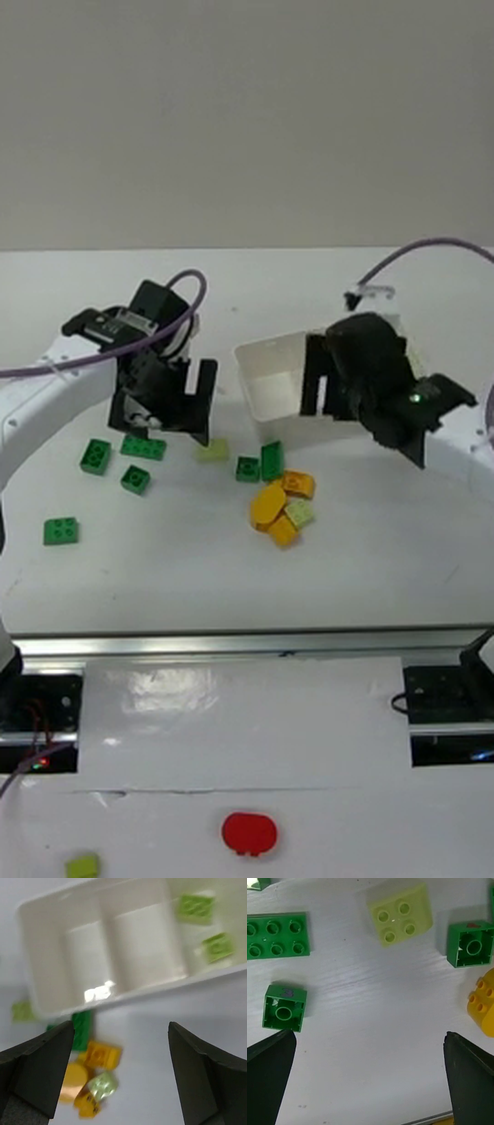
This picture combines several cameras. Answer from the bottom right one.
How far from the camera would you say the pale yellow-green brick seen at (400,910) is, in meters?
0.195 m

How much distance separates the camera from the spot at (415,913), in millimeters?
201 mm

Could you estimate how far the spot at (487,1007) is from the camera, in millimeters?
243 mm

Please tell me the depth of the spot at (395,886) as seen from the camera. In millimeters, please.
207 mm

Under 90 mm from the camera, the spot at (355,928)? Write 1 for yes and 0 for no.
0

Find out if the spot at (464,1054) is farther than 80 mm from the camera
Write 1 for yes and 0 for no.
1

